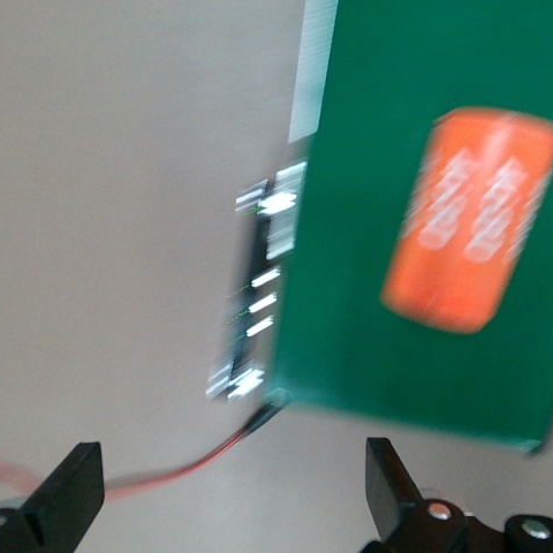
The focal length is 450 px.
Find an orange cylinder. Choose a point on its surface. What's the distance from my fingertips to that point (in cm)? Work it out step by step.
Where the fingertips would meet: pixel (237, 450), depth ≈ 16.4 cm
Orange cylinder: pixel (475, 220), depth ≈ 20.1 cm
Forward = object depth - fingertip depth = 20.1 - 16.4 = 3.7 cm
Right of the fingertips ≈ 10.6 cm
Down from the fingertips ≈ -9.0 cm
Distance = √(forward² + right² + down²) = √(3.7² + 10.6² + (-9.0)²) = 14.4 cm
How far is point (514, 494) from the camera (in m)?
0.31
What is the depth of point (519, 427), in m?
0.23
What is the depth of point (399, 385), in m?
0.24
